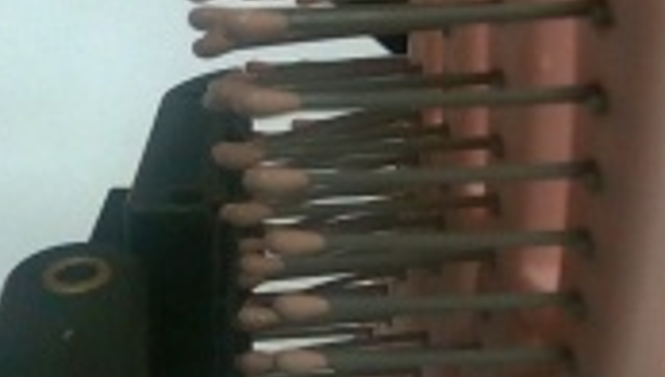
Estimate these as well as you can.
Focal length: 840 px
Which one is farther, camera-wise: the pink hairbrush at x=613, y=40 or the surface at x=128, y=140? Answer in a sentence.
The surface at x=128, y=140 is farther.
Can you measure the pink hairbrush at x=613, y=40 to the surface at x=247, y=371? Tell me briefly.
Roughly 4.5 centimeters.
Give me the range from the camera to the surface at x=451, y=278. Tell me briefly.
Somewhere near 7.2 centimeters.
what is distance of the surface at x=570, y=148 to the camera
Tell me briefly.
Approximately 6.2 centimeters.
